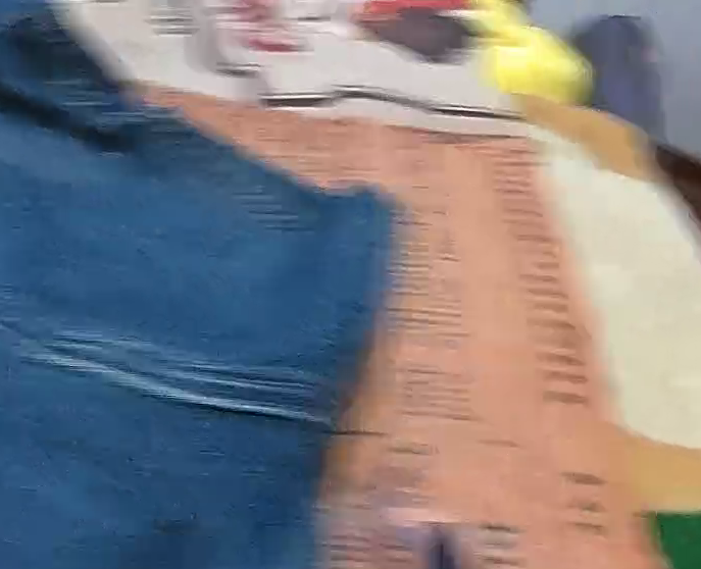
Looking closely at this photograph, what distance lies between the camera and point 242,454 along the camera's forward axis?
134mm

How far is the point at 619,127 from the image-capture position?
0.38 metres

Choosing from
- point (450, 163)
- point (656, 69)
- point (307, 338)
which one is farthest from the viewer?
point (656, 69)

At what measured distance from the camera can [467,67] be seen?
0.40 metres

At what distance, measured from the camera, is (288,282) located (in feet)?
0.61

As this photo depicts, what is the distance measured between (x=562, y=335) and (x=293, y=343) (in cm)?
10.5

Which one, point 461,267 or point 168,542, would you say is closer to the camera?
point 168,542

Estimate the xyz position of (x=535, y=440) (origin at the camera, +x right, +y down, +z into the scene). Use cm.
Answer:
(5.6, 4.5, 17.8)

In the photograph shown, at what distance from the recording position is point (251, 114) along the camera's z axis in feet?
0.89

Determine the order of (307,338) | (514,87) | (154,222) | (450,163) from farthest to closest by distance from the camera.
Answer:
(514,87) > (450,163) > (154,222) > (307,338)

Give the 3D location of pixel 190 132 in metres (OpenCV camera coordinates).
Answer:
(-0.061, -0.060, 0.233)

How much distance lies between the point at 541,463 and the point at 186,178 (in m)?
0.15

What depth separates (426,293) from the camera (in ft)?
0.70

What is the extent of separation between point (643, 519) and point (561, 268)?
107 millimetres

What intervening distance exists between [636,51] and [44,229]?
148.3cm

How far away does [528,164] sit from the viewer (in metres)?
0.29

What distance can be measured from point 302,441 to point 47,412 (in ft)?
0.19

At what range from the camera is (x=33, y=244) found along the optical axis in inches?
6.63

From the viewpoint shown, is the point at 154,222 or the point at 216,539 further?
the point at 154,222

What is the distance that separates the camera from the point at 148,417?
132mm

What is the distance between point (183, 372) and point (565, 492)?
11.2cm

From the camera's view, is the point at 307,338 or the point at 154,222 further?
the point at 154,222

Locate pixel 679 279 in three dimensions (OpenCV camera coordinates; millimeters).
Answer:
(159, -7, 276)
